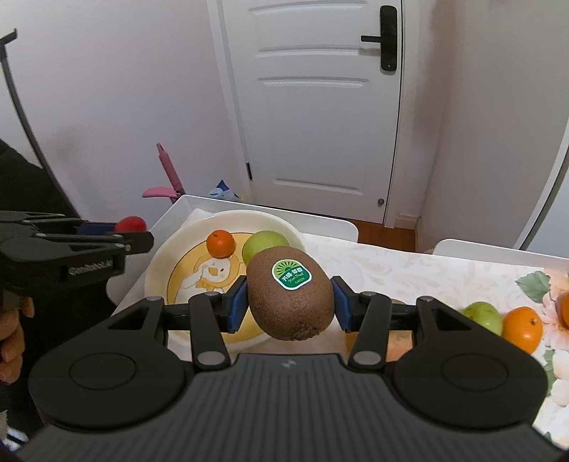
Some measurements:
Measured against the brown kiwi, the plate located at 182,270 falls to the left in the image.
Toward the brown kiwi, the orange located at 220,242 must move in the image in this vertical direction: down.
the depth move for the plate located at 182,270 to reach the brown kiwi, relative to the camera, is closer
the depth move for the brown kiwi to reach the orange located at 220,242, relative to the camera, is farther
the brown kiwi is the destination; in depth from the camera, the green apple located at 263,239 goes closer
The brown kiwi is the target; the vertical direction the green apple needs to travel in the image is down.
